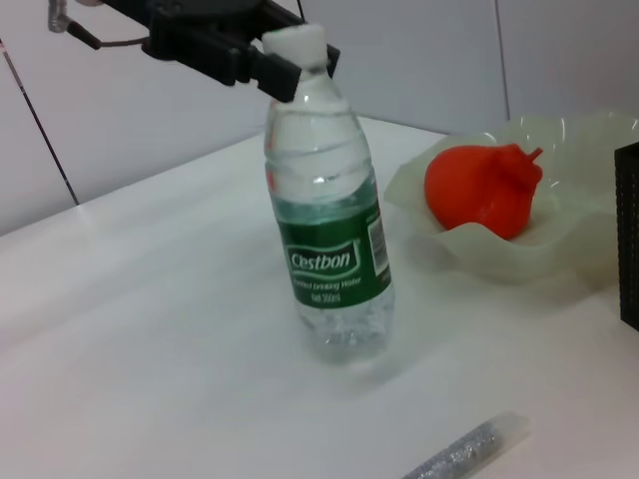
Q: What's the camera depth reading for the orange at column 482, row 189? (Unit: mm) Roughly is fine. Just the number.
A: 455
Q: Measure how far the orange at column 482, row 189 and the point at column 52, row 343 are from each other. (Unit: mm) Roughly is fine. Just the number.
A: 371
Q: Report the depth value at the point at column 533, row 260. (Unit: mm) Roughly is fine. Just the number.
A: 388
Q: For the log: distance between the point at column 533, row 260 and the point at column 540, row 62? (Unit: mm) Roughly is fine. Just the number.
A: 250
